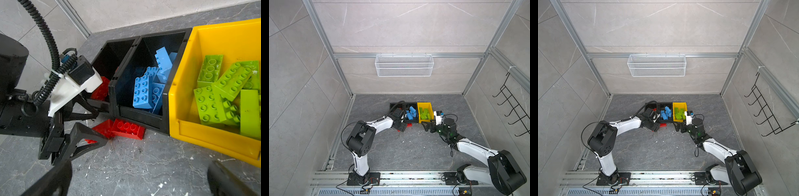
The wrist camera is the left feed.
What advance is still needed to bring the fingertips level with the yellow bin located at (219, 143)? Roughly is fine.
6 centimeters.
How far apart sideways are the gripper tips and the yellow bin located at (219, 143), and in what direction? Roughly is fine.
Right 10 centimeters.
